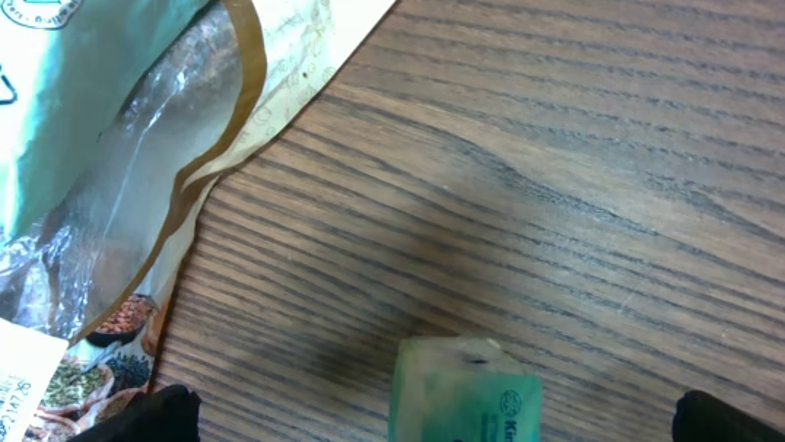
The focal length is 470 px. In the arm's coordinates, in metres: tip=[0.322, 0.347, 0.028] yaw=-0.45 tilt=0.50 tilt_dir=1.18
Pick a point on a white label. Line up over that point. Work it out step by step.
White label: at (25, 352)
Spot straight below the gripper: (447, 413)
Offset right in the picture ≈ -0.093 m
Offset up in the picture ≈ 0.009 m
Picture right, in the arm's axes = (cos(yaw), sin(yaw)) = (cos(-0.45), sin(-0.45)) = (0.900, -0.435)
Picture up, in the arm's axes = (-sin(yaw), cos(yaw)) = (0.435, 0.900)
Move = offset right × picture right + offset up × picture up = -0.093 × (0.900, -0.435) + 0.009 × (0.435, 0.900) = (-0.080, 0.049) m
Target = tip + move = (0.322, 0.347) + (-0.080, 0.049) = (0.242, 0.396) m
Distance to move = √((-0.080)² + 0.049²) = 0.094 m
Lined up to begin with (within 0.02 m)? 0.094 ≥ 0.02, so no
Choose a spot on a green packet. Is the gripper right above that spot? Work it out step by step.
Green packet: at (463, 426)
Spot straight below the gripper: (447, 413)
Offset right in the picture ≈ 0.003 m
Offset up in the picture ≈ 0.003 m
Picture right, in the arm's axes = (cos(yaw), sin(yaw)) = (cos(-0.45), sin(-0.45)) = (0.900, -0.435)
Picture up, in the arm's axes = (-sin(yaw), cos(yaw)) = (0.435, 0.900)
Move = offset right × picture right + offset up × picture up = 0.003 × (0.900, -0.435) + 0.003 × (0.435, 0.900) = (0.004, 0.001) m
Target = tip + move = (0.322, 0.347) + (0.004, 0.001) = (0.326, 0.348) m
Distance to move = √(0.004² + 0.001²) = 0.004 m
Lined up (within 0.02 m)? 0.004 < 0.02, so yes
